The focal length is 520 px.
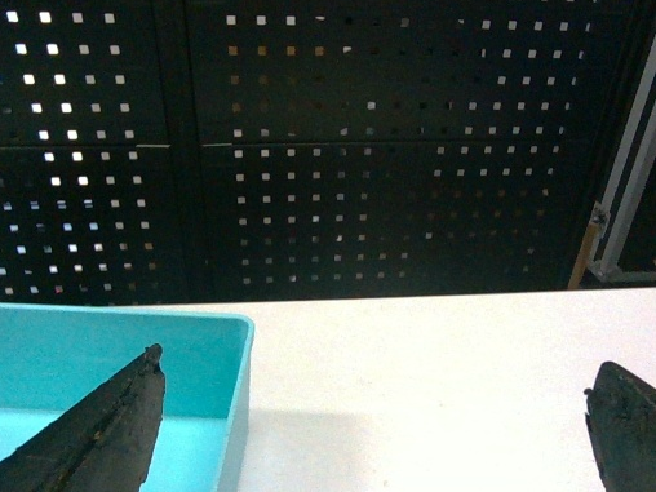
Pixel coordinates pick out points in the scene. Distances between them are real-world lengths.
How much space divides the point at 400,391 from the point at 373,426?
45mm

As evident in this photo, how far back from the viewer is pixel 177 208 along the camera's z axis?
769 millimetres

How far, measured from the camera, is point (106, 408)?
0.080m

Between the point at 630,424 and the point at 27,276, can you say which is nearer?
the point at 630,424

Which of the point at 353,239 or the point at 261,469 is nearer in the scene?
the point at 261,469

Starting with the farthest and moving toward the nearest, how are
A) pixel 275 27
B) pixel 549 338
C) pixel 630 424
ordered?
pixel 275 27, pixel 549 338, pixel 630 424

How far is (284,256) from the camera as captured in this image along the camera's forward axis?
83.0 cm

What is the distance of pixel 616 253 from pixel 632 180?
0.424 feet

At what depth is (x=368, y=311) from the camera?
0.531 m

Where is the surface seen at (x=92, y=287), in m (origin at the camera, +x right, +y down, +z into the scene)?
(-0.375, 0.066, 0.821)

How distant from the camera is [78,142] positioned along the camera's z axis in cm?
70.5

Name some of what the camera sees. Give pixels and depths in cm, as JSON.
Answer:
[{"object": "metal frame post", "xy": [643, 128], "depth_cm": 79.6}]

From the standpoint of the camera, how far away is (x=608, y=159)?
81.9 cm

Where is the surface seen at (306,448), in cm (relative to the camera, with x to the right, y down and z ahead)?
(-1.6, 15.4, 38.8)

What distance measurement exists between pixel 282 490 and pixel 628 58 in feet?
2.468

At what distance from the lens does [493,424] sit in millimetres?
411

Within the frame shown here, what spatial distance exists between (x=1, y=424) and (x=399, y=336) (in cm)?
34.2

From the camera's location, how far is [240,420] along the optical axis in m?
0.335
